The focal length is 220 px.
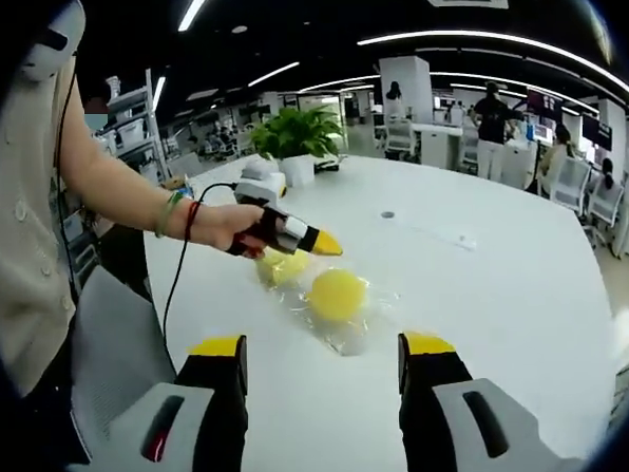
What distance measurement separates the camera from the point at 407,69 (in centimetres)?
391.9

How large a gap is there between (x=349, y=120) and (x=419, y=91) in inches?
79.28

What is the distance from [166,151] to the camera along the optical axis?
4789 millimetres

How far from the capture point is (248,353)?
290mm

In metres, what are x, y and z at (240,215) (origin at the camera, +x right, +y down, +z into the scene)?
(-0.104, -0.028, 0.299)

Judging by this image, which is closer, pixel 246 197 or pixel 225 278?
pixel 246 197

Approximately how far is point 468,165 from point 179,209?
128.43 inches

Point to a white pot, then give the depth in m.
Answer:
(300, 172), 0.862 m

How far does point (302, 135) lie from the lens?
2.507 feet

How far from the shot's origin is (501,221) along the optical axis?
473mm

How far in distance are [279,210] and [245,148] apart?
6081 millimetres

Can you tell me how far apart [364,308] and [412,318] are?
7.8 cm

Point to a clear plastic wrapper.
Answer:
[337, 295]

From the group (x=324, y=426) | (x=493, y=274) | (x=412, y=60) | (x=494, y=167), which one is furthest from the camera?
(x=412, y=60)

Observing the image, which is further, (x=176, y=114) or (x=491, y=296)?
(x=176, y=114)

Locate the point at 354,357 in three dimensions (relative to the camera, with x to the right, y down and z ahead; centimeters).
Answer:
(5.2, 16.3, 26.5)

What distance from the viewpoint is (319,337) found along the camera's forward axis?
30.3cm

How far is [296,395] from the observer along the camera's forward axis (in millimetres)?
227

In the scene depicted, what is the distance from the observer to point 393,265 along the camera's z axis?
0.413 meters
